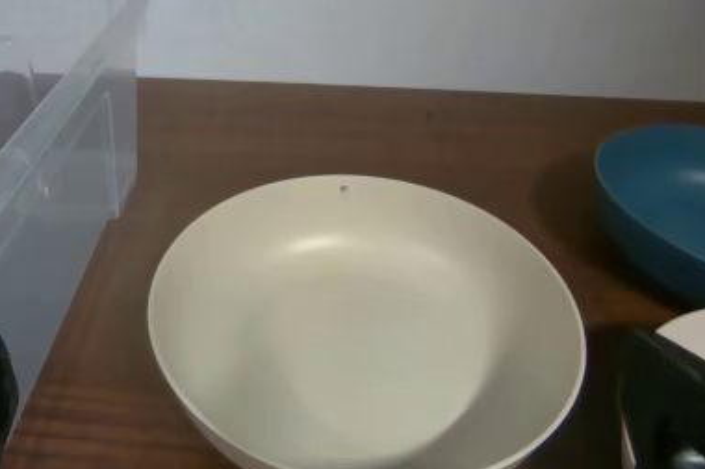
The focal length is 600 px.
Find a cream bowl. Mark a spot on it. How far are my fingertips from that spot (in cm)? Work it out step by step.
Where the fingertips would meet: pixel (301, 369), depth ≈ 9.5 cm
Cream bowl: pixel (362, 317), depth ≈ 34.0 cm
Ahead = object depth - fingertip depth = 34.0 - 9.5 = 24.5 cm
Right of the fingertips ≈ 3.4 cm
Down from the fingertips ≈ 6.1 cm
Total distance = sqrt(ahead^2 + right^2 + down^2) = sqrt(24.5^2 + 3.4^2 + 6.1^2) = 25.5 cm
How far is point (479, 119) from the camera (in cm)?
57.1
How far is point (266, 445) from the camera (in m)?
0.268
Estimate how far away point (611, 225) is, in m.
0.374
